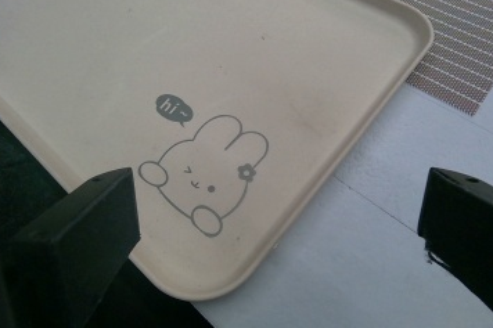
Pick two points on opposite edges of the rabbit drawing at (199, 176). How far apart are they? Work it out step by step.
Actual size ≈ 6.7 cm
Opposite edges: (173, 206), (243, 129)
Size in pixels = √((243 − 173)² + (206 − 129)²) = 104 px
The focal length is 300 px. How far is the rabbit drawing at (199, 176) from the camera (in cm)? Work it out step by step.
Distance = focal length × actual size ÷ size in pixels = 300 × 6.7 ÷ 104 = 19.3 cm
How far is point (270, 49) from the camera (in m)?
0.235
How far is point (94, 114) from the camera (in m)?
0.214
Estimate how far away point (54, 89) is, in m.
0.227
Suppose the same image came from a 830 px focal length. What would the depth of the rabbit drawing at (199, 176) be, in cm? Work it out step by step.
Distance = focal length × actual size ÷ size in pixels = 830 × 6.7 ÷ 104 = 53.5 cm
